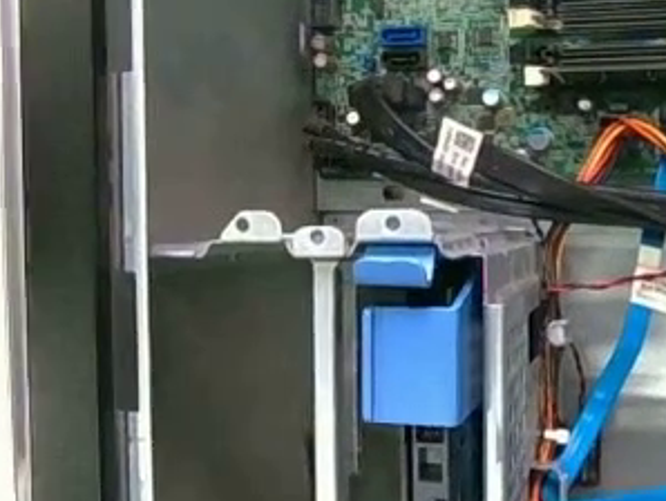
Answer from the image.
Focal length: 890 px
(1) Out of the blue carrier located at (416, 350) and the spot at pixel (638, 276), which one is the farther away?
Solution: Farther: the spot at pixel (638, 276)
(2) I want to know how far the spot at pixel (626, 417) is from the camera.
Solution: 33.3 centimeters.
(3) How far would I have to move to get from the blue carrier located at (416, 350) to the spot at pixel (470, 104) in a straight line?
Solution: My estimate is 15.7 centimeters.
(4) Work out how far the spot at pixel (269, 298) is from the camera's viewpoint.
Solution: About 32.8 centimeters from the camera.
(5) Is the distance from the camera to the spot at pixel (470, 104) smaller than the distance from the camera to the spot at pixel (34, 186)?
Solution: No
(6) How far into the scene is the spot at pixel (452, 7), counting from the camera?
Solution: It's 33.2 centimeters away.
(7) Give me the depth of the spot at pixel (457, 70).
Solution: Roughly 33.2 centimeters.
